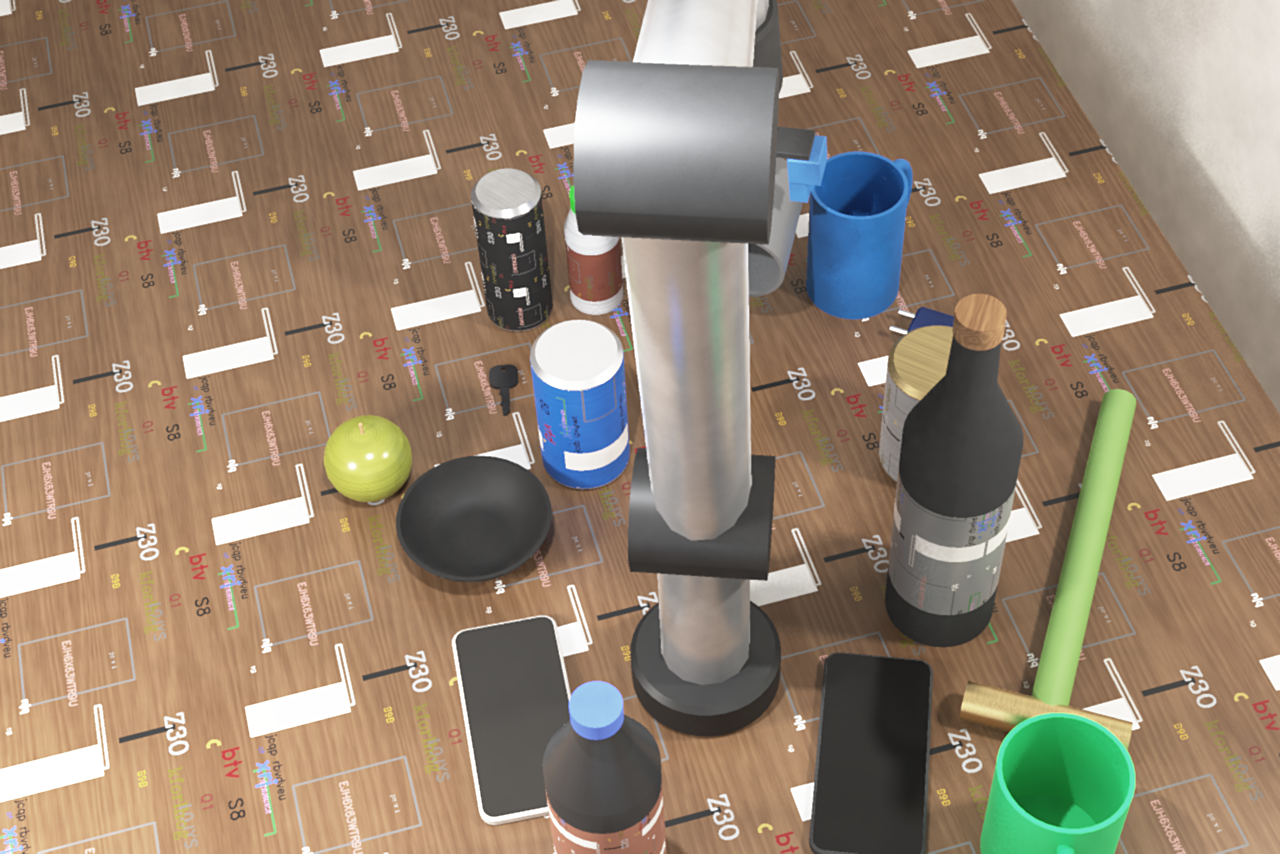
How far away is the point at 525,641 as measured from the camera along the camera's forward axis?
1362 millimetres

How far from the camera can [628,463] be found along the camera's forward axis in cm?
147.0

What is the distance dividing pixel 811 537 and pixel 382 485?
0.31 metres

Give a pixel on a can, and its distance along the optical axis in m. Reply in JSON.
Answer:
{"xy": [581, 403], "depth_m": 1.374}

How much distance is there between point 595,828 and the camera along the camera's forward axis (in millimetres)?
1128

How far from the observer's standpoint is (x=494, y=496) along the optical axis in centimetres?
144.4

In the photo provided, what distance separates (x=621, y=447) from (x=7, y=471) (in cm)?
47.0

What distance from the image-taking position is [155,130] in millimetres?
1727

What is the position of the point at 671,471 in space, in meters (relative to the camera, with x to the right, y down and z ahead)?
(0.018, 0.025, 1.098)

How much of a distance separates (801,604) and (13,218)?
0.77 m

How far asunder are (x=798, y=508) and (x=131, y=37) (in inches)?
32.02

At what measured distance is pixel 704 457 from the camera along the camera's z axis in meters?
1.07

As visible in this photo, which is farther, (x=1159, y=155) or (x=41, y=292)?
(x=1159, y=155)

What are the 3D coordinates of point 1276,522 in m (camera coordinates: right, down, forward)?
(0.460, 0.069, 1.413)

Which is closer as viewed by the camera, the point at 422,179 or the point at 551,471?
the point at 551,471

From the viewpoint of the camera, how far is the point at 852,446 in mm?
1472

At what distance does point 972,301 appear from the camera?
1.15 meters

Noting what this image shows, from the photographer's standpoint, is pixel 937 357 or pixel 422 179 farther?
pixel 422 179
